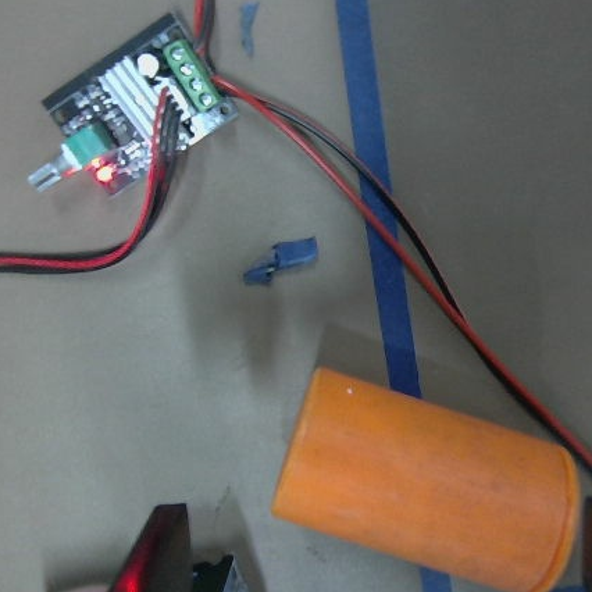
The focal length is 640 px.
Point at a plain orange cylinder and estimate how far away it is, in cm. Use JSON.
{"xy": [424, 482], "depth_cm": 17.9}
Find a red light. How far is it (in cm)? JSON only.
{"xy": [106, 171], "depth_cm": 20.6}
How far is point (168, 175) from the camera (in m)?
0.205
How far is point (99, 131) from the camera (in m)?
0.197
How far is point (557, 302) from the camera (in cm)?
21.1
